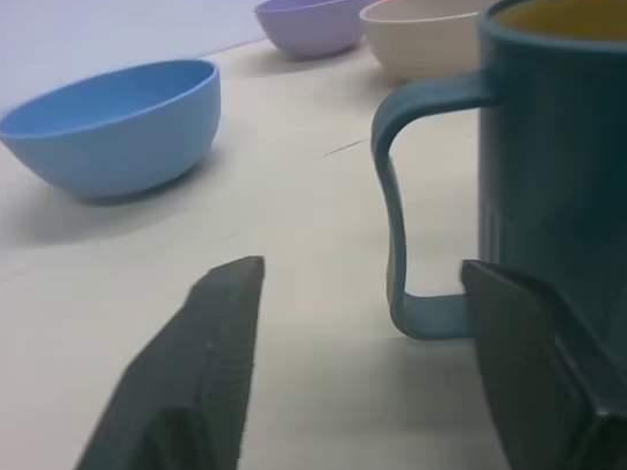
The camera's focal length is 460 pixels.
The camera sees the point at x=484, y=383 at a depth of 3.8 in.
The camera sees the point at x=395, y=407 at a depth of 5.3 in.
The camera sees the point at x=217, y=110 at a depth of 11.5 in.
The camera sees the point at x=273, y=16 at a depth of 17.7 in.
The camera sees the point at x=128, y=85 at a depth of 13.8 in.
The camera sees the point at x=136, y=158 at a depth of 10.2 in.
